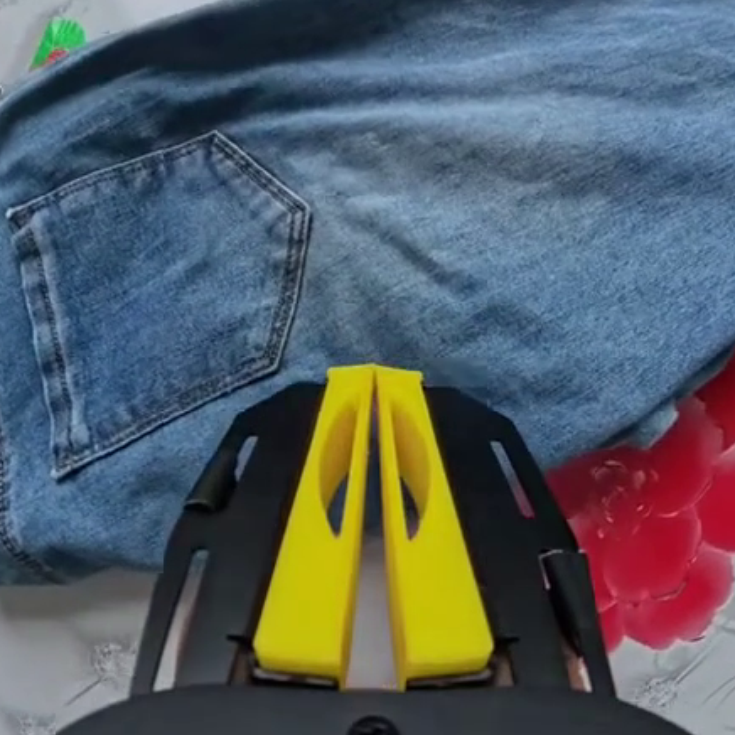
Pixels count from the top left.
What's the depth to the point at (646, 83)?
19.1 centimeters
Is the point at (9, 219) less than 10 centimeters from the camera?
no
Guess how far the point at (727, 39) is from the lens.
19.4 centimeters
Please report the distance between the lens and the point at (698, 720).
18.1 centimeters
Say the depth of the point at (248, 272).
19.7 centimeters
How far would I have to move to get from the point at (646, 83) to the point at (83, 375) in a straight line?
30.7 centimeters
i need the depth for the point at (24, 85)
17.9 centimeters
Let me know the depth of the point at (83, 375).
19.0 centimeters
